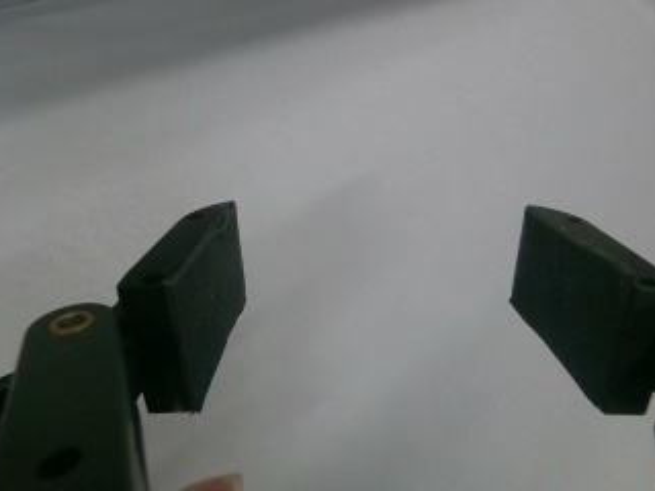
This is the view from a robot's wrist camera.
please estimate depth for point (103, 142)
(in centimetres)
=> 15.6 centimeters
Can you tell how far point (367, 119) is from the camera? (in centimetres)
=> 19.5 centimeters
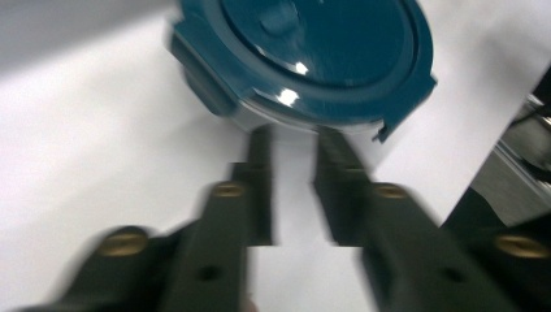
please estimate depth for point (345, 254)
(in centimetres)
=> 17.8 centimeters
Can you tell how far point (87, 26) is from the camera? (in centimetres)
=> 19.1 centimeters
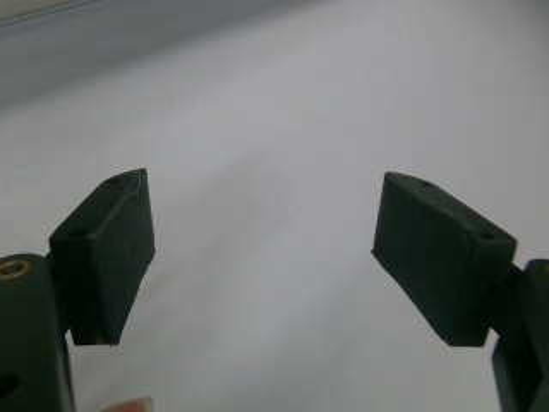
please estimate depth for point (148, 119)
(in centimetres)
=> 17.1 centimeters
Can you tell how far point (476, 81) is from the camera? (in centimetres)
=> 27.6 centimeters
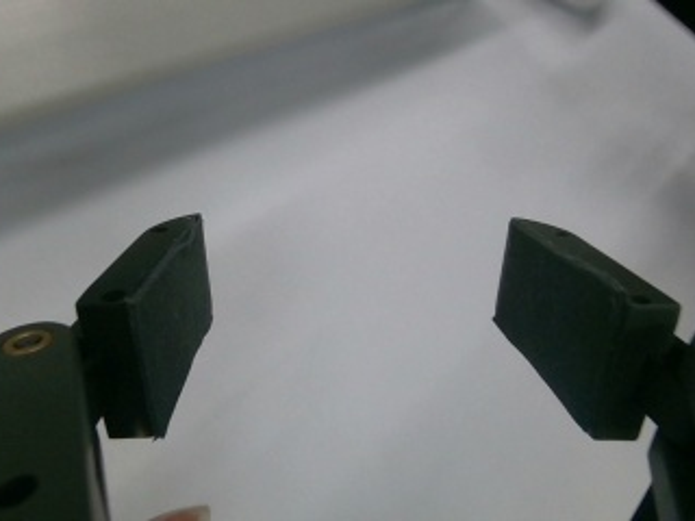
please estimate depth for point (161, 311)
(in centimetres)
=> 7.9 centimeters
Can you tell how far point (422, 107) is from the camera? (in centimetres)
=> 29.2 centimeters
